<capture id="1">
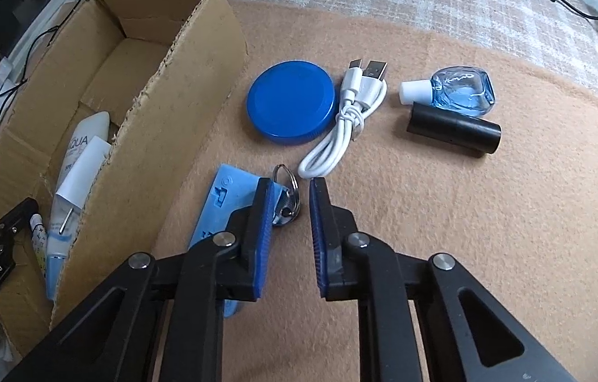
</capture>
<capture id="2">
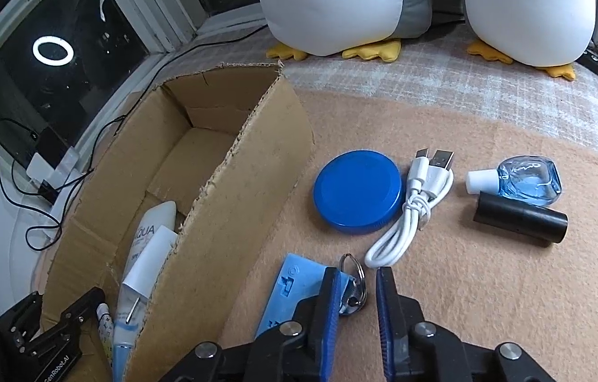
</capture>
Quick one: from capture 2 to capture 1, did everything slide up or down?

Up.

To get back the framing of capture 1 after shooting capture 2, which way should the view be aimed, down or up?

Down.

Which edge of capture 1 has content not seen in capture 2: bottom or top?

Bottom.

